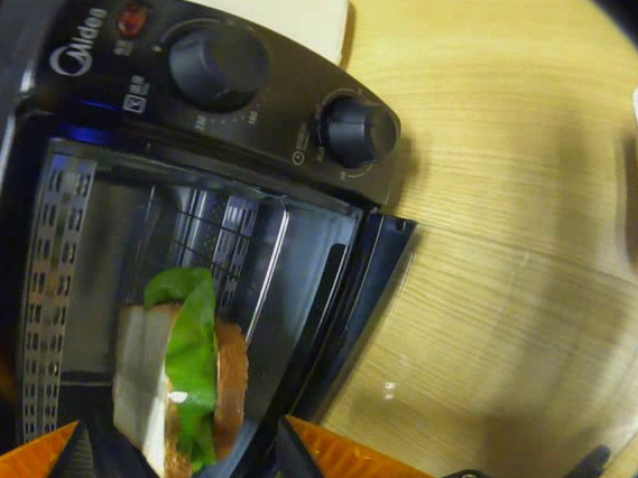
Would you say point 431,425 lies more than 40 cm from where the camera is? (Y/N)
N.
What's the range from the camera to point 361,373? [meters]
0.210 m.
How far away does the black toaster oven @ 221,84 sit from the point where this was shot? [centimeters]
10.4 cm.
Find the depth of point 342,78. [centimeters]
15.5 cm.
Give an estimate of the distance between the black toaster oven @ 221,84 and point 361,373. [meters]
0.190 m.
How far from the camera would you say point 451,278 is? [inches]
7.3 in.
